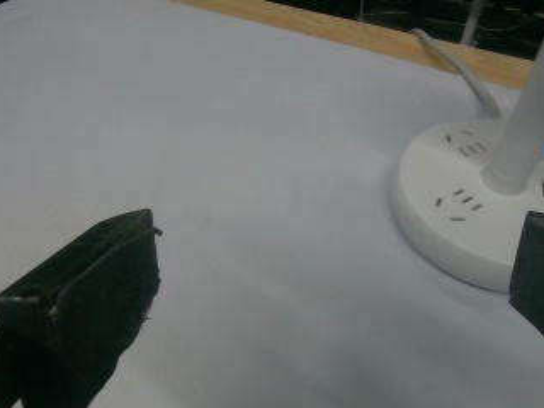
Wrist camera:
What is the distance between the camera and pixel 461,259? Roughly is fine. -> Roughly 18 centimeters.
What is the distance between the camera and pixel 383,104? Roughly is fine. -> Roughly 30 centimeters.
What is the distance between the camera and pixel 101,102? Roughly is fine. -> Roughly 33 centimeters.
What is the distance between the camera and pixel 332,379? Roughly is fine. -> Roughly 17 centimeters.
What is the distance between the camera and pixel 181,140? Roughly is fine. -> Roughly 29 centimeters.
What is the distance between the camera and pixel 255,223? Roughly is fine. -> Roughly 23 centimeters.
